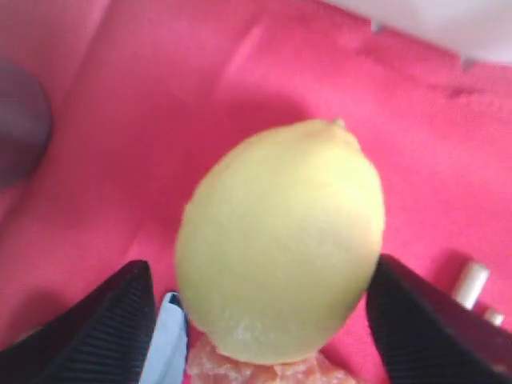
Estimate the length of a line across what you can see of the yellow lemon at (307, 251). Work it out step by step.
True size ≈ 5.6 cm
Edge pixels: (174, 251), (380, 251)
Size in pixels = 380 − 174 = 206 px
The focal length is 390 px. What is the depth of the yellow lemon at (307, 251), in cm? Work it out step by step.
Depth = focal length × true size ÷ size in pixels = 390 × 5.6 ÷ 206 = 10.6 cm
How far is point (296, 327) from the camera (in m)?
0.100
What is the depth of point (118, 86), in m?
0.160
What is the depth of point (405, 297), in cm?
9.4
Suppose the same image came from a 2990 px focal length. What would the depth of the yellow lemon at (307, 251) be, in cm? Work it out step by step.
Depth = focal length × true size ÷ size in pixels = 2990 × 5.6 ÷ 206 = 81.3 cm
